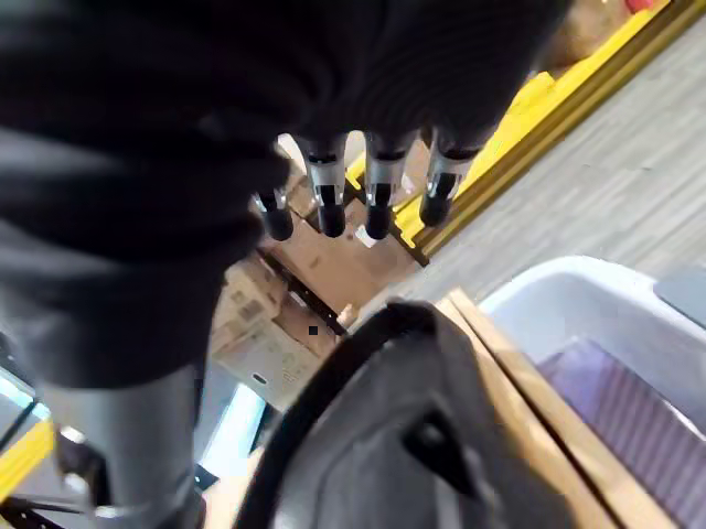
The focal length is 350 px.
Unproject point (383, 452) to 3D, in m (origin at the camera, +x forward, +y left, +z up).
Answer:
(0.157, -0.021, -0.077)

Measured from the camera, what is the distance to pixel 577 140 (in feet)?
4.388

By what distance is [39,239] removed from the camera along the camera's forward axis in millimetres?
62

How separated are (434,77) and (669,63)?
179.7 cm

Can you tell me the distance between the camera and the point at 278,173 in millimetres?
83

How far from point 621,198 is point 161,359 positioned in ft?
3.864

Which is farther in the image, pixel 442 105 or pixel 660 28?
pixel 660 28

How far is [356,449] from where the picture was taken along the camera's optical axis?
0.172 metres

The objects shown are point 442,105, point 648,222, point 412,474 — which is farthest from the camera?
point 648,222

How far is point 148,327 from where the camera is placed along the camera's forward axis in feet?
0.250

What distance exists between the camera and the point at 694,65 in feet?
3.589

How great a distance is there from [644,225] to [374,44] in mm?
1019

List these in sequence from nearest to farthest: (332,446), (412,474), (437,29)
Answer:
(437,29)
(412,474)
(332,446)

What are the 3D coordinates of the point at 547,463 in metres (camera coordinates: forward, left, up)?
(0.113, -0.068, -0.059)

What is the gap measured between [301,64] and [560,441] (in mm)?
135

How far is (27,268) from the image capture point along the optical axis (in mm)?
62

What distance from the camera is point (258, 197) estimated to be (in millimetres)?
159

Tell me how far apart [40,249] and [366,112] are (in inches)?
3.01

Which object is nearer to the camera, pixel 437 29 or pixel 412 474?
pixel 437 29

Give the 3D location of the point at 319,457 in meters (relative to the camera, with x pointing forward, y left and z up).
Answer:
(0.193, 0.010, -0.097)

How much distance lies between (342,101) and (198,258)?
5.0 cm

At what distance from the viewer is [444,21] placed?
7.0 centimetres

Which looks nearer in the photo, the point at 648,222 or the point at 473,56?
the point at 473,56
